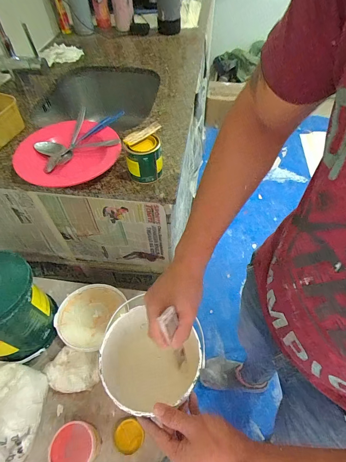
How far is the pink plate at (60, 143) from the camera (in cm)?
56.8
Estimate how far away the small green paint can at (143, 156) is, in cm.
51.9
